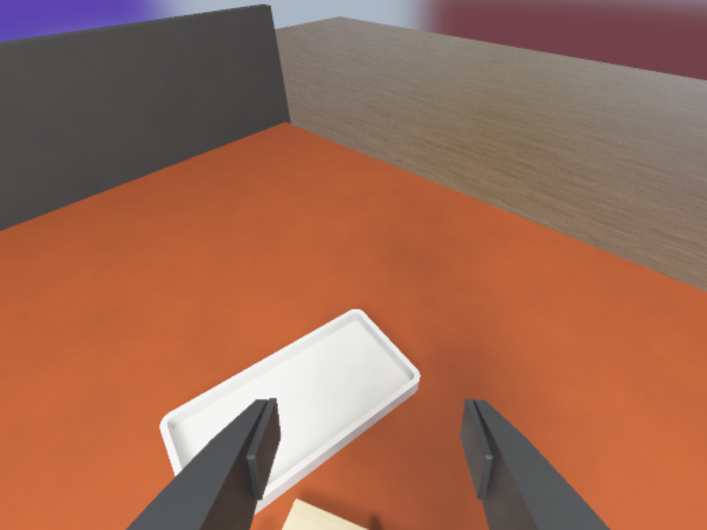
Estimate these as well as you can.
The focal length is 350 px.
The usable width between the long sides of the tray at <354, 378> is 3.1 inches.
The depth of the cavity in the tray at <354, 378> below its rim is 0.4 inches.
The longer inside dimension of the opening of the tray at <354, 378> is 6.3 inches.
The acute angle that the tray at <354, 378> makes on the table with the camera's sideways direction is 34°.
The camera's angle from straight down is 47°.
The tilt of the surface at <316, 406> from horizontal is 0°.
